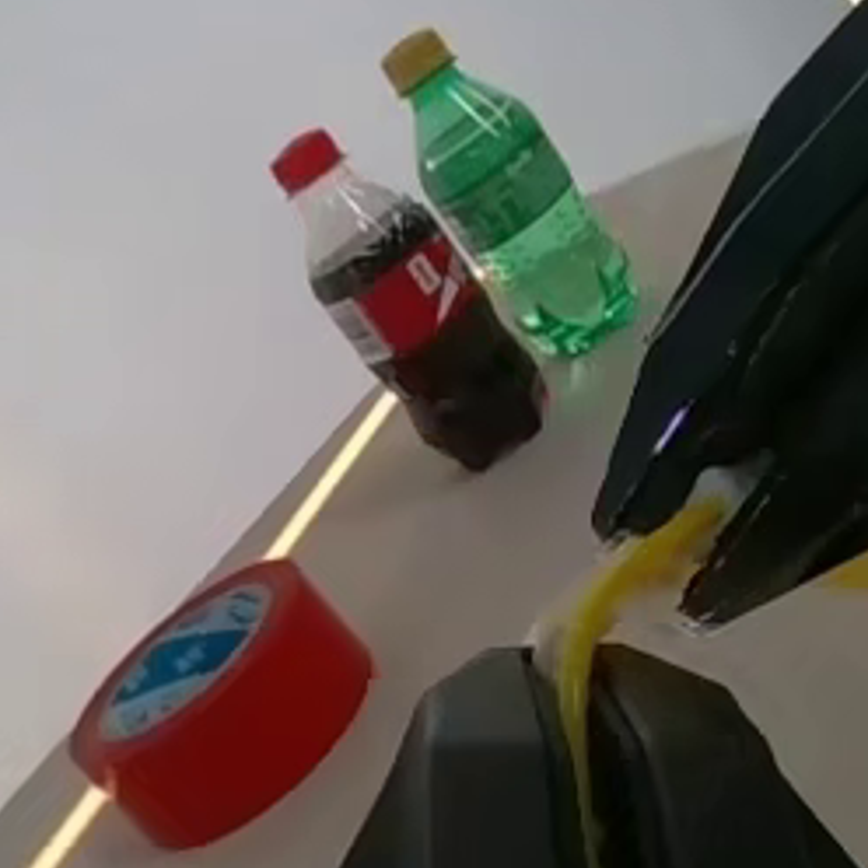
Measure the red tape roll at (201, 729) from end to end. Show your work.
True size ≈ 11.1 cm
Edge pixels: (123, 809), (328, 603)
Apparent size = √((328 - 123)² + (809 - 603)²) = 291 px
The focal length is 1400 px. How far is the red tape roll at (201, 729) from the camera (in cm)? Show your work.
Depth = focal length × true size / apparent size = 1400 × 11.1 / 291 = 53.4 cm
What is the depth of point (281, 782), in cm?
52.0
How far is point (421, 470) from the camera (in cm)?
69.6
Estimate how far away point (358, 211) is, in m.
0.592
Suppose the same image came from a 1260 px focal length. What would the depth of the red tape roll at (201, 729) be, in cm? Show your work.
Depth = focal length × true size / apparent size = 1260 × 11.1 / 291 = 48.1 cm
